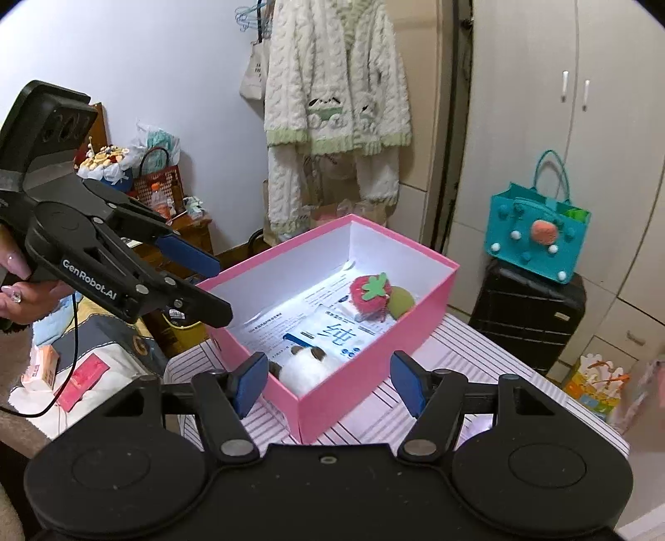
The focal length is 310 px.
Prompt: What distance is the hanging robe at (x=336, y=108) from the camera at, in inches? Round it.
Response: Maybe 34 in.

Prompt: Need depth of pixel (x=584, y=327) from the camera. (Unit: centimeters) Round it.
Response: 85 cm, roughly.

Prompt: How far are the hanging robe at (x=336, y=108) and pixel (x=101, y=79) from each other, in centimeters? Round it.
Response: approx 99 cm

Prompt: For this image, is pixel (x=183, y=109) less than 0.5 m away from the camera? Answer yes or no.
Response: No.

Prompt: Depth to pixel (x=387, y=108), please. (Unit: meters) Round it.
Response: Depth: 0.97 m.

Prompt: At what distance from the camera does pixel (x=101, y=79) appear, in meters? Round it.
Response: Pixel (x=101, y=79) sits about 0.78 m away.

